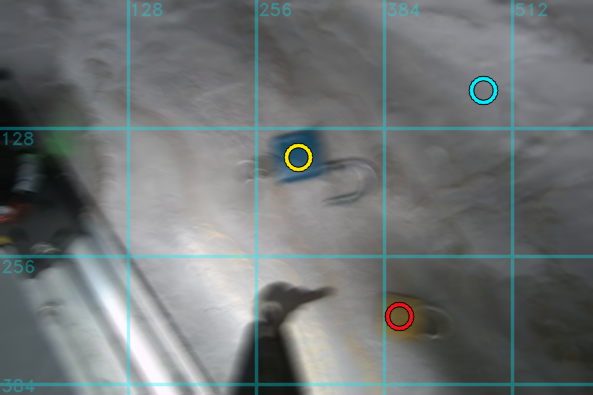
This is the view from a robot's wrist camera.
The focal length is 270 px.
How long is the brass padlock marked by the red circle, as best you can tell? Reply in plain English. A ruler laid along the brass padlock marked by the red circle would read about 47 millimetres.
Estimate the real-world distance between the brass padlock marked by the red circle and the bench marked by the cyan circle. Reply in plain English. From the brass padlock marked by the red circle to the bench marked by the cyan circle it is 172 millimetres.
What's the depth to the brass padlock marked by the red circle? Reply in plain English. In this image, the depth of the brass padlock marked by the red circle is roughly 184 millimetres.
